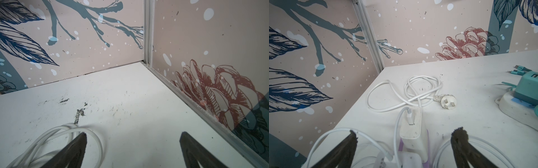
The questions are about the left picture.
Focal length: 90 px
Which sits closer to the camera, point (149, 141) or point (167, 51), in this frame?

Point (149, 141)

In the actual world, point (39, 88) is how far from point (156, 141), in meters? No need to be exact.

Approx. 0.46 m

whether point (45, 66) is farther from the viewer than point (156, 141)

Yes

